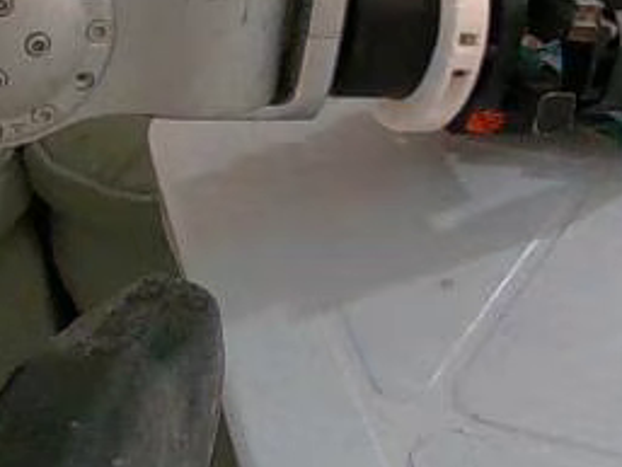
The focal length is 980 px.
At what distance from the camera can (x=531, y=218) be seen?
0.923 ft

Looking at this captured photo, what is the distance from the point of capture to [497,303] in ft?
0.807

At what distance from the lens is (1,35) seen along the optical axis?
0.225 metres

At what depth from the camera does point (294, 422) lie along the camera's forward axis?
230 mm

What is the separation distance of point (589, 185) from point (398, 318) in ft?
0.280

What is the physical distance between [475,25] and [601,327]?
9.2 centimetres

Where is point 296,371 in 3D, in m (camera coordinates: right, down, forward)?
(-0.003, 0.034, 0.239)

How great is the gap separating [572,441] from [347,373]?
5.5 cm

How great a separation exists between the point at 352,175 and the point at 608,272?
92 mm

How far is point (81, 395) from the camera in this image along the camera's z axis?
0.073m

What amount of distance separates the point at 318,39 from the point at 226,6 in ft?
0.088

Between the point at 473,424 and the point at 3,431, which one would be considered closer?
the point at 3,431

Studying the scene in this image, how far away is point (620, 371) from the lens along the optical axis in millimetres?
228

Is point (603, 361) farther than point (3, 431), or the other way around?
point (603, 361)

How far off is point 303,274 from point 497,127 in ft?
0.261

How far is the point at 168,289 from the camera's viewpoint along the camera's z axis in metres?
0.094

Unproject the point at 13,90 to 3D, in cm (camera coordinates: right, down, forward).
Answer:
(-6.8, -3.3, 23.4)

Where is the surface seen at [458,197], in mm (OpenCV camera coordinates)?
(45, -11, 295)

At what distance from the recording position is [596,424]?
0.215 m

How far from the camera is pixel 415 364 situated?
23.0cm
